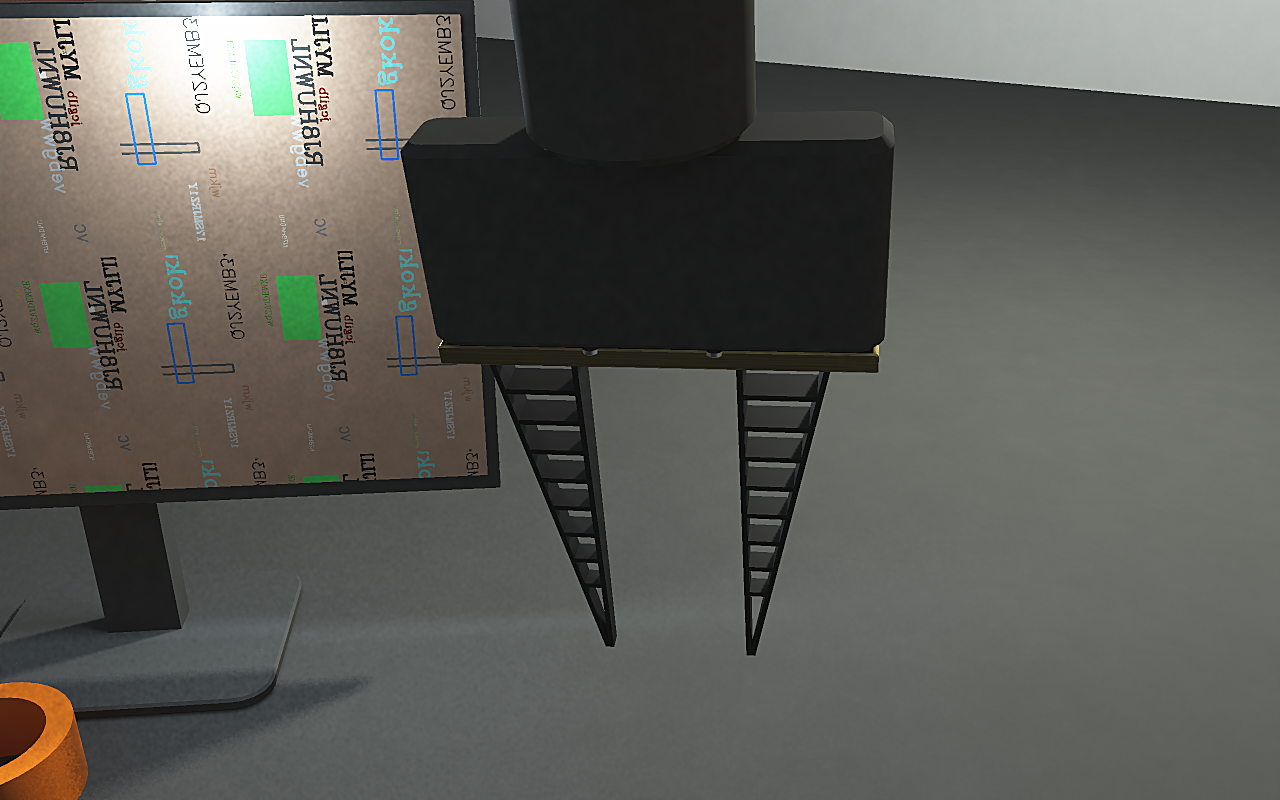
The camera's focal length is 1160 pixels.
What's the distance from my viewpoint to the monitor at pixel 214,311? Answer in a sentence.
From the lens, the monitor at pixel 214,311 is about 78.7 centimetres away.
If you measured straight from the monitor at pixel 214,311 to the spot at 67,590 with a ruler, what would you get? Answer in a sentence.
distance from the monitor at pixel 214,311 to the spot at 67,590 is roughly 32.4 centimetres
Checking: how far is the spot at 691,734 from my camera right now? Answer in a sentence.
The spot at 691,734 appears at a camera distance of 80.8 centimetres.
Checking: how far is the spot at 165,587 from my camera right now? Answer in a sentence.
From where the picture was taken, the spot at 165,587 is about 88.4 centimetres away.
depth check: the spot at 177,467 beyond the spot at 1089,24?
no
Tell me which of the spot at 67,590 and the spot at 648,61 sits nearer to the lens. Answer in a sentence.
When the spot at 67,590 and the spot at 648,61 are compared by distance to the camera, the closer is the spot at 648,61.
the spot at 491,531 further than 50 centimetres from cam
yes
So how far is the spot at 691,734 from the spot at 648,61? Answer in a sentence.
The distance from the spot at 691,734 to the spot at 648,61 is 63.6 centimetres.
